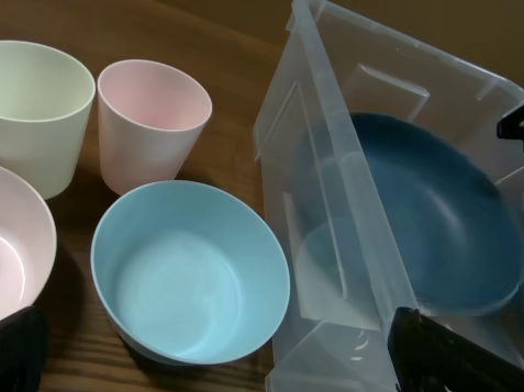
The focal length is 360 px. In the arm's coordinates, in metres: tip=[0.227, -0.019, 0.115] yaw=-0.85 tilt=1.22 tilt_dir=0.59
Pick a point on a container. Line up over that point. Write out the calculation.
Container: pixel (355, 67)
Where the gripper would land: below the image
Gap right in the image ≈ 0.154 m
Gap up in the image ≈ 0.301 m
Image right, in the arm's axes = (cos(yaw), sin(yaw)) = (cos(-0.85), sin(-0.85)) = (0.660, -0.751)
Image up, in the arm's axes = (-sin(yaw), cos(yaw)) = (0.751, 0.660)
Move = gap right × image right + gap up × image up = 0.154 × (0.660, -0.751) + 0.301 × (0.751, 0.660) = (0.328, 0.083) m
New position = tip + move = (0.227, -0.019) + (0.328, 0.083) = (0.555, 0.064) m
Length of the move = √(0.328² + 0.083²) = 0.338 m
Lined up before moving (within 0.02 m)? 0.338 ≥ 0.02, so no
